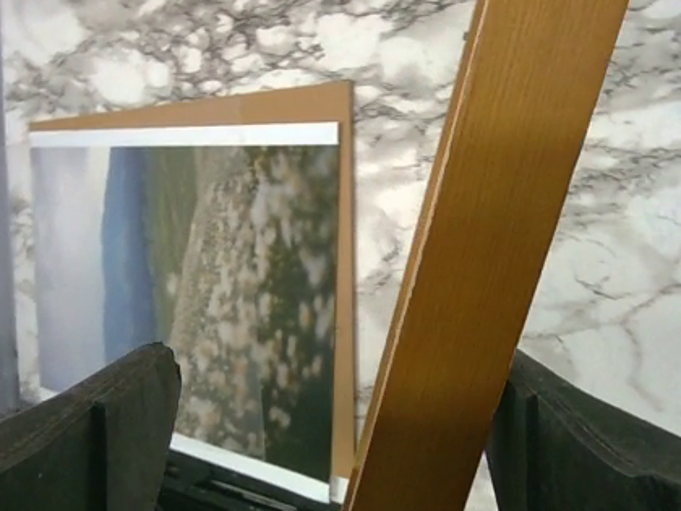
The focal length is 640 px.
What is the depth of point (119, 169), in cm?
60.5
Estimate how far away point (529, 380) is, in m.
0.11
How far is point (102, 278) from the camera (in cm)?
63.4
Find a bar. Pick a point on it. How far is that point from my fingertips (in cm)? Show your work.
Where the fingertips would meet: pixel (325, 358), depth ≈ 14.9 cm
Bar: pixel (542, 93), depth ≈ 10.0 cm
Forward = object depth - fingertip depth = 10.0 - 14.9 = -4.9 cm
Right of the fingertips ≈ 3.6 cm
Down from the fingertips ≈ -4.8 cm
Straight-line distance = sqrt(forward^2 + right^2 + down^2) = sqrt((-4.9)^2 + 3.6^2 + (-4.8)^2) = 7.7 cm
